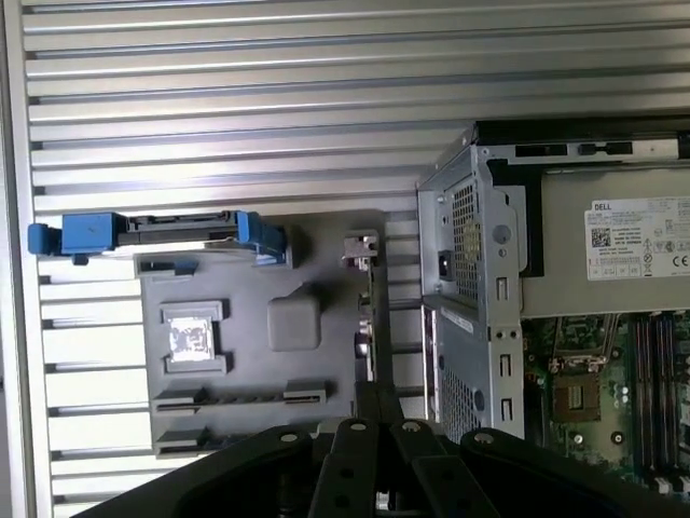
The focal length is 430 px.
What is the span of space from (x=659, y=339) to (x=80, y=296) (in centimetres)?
50.9

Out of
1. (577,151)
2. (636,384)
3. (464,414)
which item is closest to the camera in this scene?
(577,151)

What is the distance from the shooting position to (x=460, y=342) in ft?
0.84

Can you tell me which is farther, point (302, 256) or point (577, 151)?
point (302, 256)

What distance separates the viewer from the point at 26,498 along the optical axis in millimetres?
378

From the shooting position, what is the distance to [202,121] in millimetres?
376

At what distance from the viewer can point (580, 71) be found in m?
0.38

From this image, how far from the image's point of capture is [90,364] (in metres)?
0.38

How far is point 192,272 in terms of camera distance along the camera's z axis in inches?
14.35

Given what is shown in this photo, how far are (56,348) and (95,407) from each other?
0.208 feet

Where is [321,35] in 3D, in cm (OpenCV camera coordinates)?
(-2.1, -20.3, 37.6)

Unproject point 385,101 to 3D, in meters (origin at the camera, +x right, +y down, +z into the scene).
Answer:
(0.035, -0.144, 0.377)

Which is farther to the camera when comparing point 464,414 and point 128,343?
point 128,343

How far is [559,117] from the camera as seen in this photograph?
378 mm

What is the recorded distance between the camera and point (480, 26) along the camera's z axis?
377 millimetres

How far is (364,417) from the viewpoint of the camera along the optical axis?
4.95 inches

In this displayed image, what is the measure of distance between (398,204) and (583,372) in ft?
0.72

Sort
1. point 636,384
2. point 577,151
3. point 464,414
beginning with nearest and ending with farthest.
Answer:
point 577,151
point 464,414
point 636,384

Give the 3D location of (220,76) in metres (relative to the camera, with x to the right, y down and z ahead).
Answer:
(-0.111, -0.167, 0.376)

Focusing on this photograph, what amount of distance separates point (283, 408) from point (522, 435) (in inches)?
8.59

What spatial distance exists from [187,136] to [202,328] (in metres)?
0.17

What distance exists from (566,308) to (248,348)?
0.830 feet
